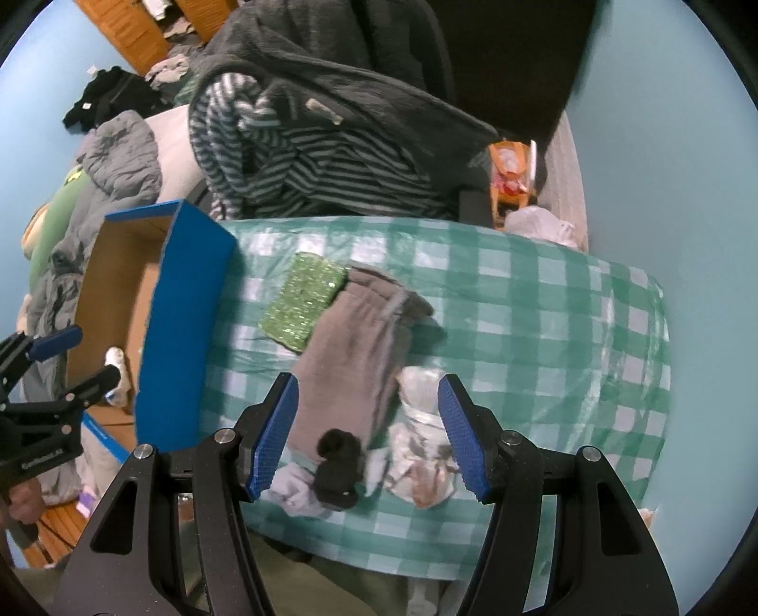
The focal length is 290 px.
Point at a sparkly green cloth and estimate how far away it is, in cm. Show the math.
Pixel: (303, 301)
Edges: (277, 343), (325, 258)
Size in pixels = √((325 - 277)² + (343 - 258)²) = 98 px
True size ≈ 10.5 cm
Distance = focal length × true size / size in pixels = 290 × 10.5 / 98 = 31.1 cm
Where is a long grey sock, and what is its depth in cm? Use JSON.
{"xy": [356, 351], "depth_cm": 25.5}
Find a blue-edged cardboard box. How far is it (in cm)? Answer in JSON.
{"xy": [190, 303], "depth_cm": 28.9}
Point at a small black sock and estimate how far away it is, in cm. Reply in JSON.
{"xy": [339, 462], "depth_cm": 23.5}
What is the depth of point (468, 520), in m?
0.233
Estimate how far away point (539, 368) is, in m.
0.258
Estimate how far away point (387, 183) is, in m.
0.466
